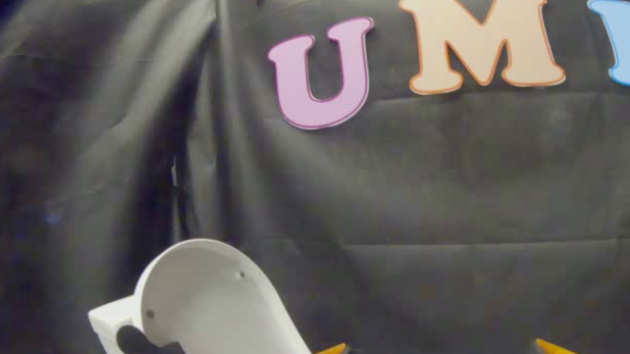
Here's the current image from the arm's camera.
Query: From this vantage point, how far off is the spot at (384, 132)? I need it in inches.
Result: 30.6in
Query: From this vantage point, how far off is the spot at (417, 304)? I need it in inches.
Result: 27.8in
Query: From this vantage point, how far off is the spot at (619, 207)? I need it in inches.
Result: 19.4in
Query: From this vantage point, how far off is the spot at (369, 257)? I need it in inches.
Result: 30.4in
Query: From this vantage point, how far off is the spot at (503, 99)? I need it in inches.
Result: 25.3in
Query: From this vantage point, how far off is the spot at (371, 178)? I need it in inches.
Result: 31.0in
